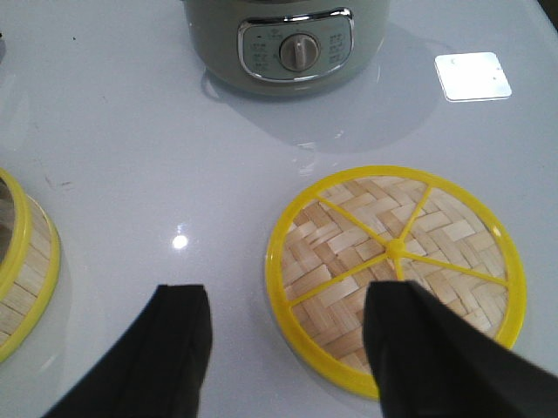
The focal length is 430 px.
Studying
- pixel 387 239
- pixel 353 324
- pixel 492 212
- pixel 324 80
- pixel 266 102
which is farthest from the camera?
pixel 266 102

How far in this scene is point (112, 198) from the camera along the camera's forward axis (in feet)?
1.516

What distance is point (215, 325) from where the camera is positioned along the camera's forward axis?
0.378m

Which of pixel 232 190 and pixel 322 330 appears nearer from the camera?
pixel 322 330

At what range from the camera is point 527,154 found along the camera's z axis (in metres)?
0.464

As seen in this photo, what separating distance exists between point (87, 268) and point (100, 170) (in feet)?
0.399

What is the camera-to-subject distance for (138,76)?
1.877 feet

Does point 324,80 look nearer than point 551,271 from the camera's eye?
No

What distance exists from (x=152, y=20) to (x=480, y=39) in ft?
1.519

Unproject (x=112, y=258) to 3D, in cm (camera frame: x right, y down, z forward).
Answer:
(-15.9, 5.8, 42.1)

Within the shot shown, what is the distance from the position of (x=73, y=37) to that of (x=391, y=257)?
1.808 ft

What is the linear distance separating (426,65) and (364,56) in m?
0.105

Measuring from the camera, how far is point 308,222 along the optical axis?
40.3cm

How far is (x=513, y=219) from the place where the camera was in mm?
423

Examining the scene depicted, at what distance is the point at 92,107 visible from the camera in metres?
0.543

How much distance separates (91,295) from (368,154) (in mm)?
316

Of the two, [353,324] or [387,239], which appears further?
[387,239]

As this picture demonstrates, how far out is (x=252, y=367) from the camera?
35.7 centimetres

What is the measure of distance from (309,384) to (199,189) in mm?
225

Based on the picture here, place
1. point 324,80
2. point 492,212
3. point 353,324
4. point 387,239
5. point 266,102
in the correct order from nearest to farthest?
point 353,324 → point 387,239 → point 492,212 → point 324,80 → point 266,102

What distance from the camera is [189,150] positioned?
0.495 m

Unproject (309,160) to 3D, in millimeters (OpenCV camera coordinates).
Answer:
(38, -43, 477)

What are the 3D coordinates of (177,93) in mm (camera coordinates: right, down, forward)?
(-126, -135, 549)
